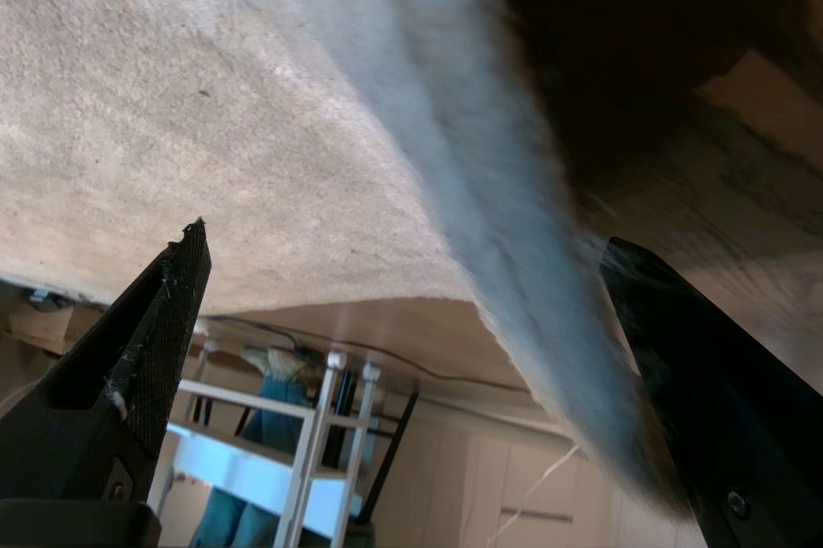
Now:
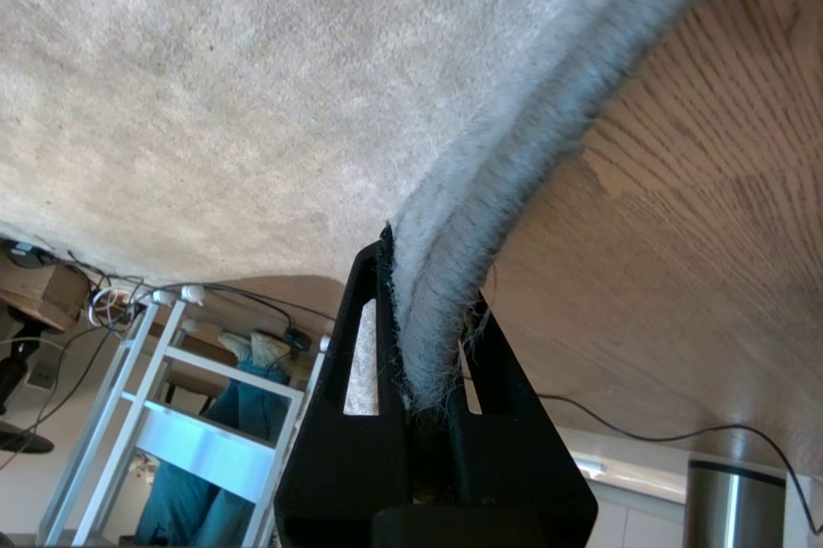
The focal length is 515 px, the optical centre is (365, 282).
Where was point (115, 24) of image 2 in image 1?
[9, 147]
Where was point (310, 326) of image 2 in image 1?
[316, 344]
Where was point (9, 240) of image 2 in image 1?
[27, 289]
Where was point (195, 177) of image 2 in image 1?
[146, 246]
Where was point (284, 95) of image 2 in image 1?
[180, 191]
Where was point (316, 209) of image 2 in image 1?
[262, 267]
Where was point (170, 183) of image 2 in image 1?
[129, 250]
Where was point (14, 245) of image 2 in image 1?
[32, 292]
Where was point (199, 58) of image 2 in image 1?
[92, 168]
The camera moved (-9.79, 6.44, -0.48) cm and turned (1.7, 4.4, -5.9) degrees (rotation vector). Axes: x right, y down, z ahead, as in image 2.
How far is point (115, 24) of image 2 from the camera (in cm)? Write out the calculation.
Same point in image 1: (9, 147)
Lens distortion: small
With the camera's turn undone = (9, 147) rotated by (-1.7, -4.4, 5.9) degrees = (-33, 116)
Shift in x = -33 − 115 = -148 px
Pixels from centre = -33 − 365 = -398 px
Depth = (focal length × move right − pixels from centre × move ahead) ÷ shift = (515 × (-9.79) − (-398) × (-0.48)) ÷ (-148) = (-5041.85 − 191.04) ÷ (-148) = -5232.89 ÷ (-148) = 35.4 cm
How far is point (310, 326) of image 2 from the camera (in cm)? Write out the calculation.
Same point in image 1: (316, 344)
Lens distortion: small
With the camera's turn undone = (316, 344) rotated by (-1.7, -4.4, 5.9) degrees = (268, 353)
Shift in x = 268 − 310 = -42 px
Pixels from centre = 268 − 365 = -97 px
Depth = (focal length × move right − pixels from centre × move ahead) ÷ shift = (515 × (-9.79) − (-97) × (-0.48)) ÷ (-42) = (-5041.85 − 46.56) ÷ (-42) = -5088.41 ÷ (-42) = 121.2 cm
